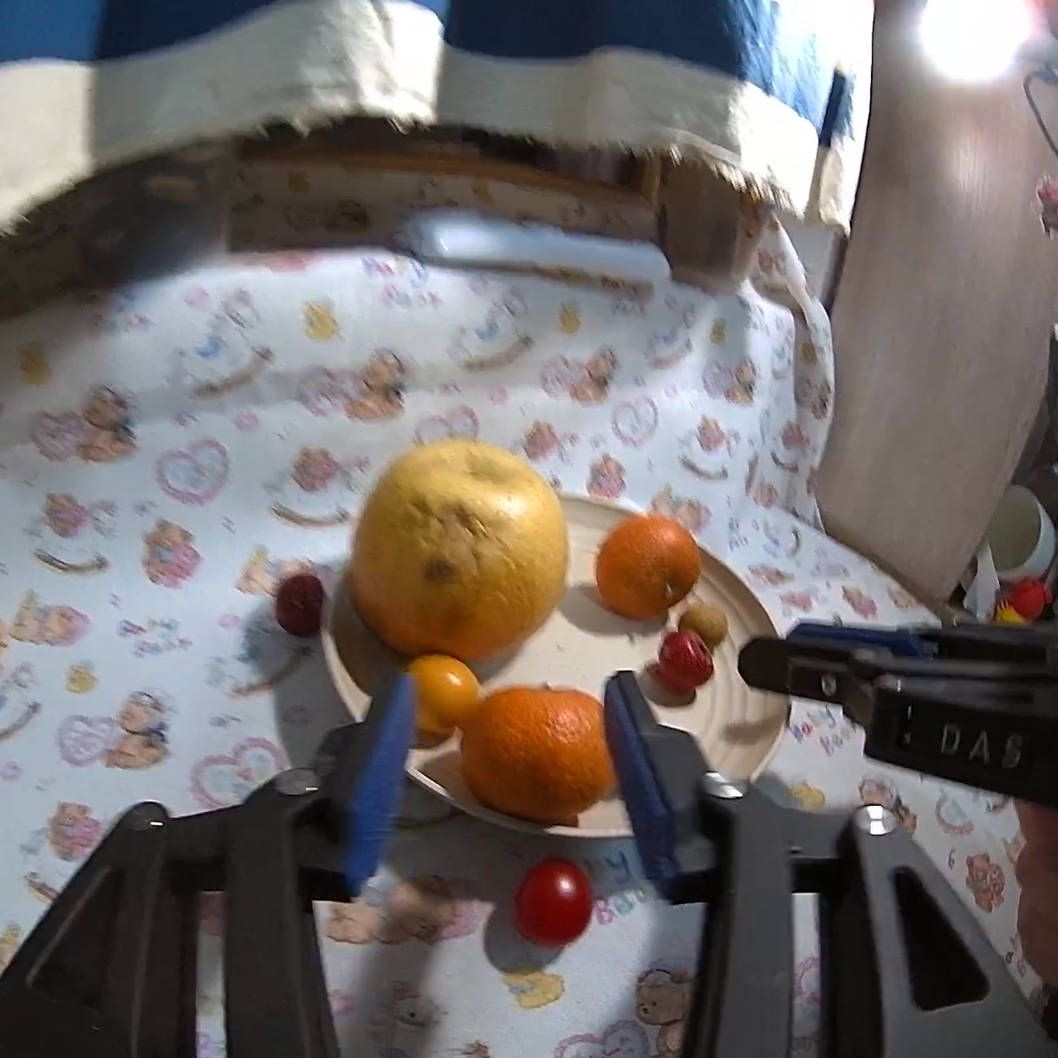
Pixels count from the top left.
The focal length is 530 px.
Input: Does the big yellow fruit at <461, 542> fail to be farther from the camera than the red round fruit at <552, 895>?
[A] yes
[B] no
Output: B
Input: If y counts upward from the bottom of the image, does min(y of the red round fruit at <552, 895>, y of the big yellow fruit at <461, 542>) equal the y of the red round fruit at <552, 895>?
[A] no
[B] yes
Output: B
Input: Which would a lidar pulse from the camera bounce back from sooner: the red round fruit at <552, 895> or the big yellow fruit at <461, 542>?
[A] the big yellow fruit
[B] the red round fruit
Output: B
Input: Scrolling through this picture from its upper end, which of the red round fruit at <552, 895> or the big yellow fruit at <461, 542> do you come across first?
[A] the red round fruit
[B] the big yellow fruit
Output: B
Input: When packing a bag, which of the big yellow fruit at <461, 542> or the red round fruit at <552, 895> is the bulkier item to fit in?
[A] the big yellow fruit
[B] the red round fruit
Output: A
